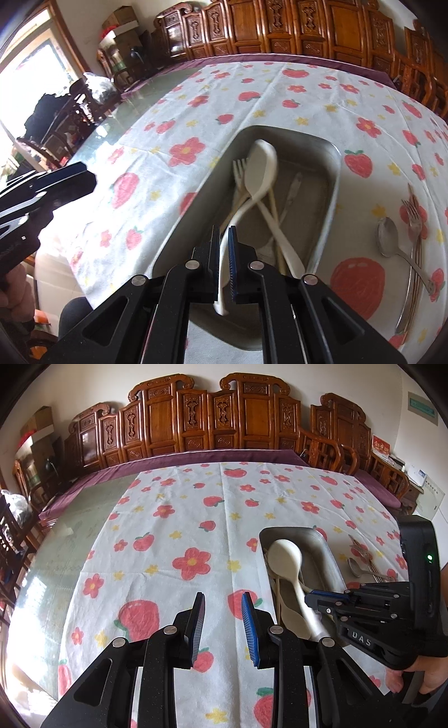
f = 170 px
How much further away from here is pixel (x=289, y=421) than the spoon near (x=287, y=557) (centimeters)? Leave out the unit.
68.0
Find the distance between the tray near (x=327, y=548) and the camera. In centimeters, please. Leave out the unit.
25.2
How far away from the viewer does pixel (x=321, y=560) sit (centimeters)? Leave out the unit.
27.3
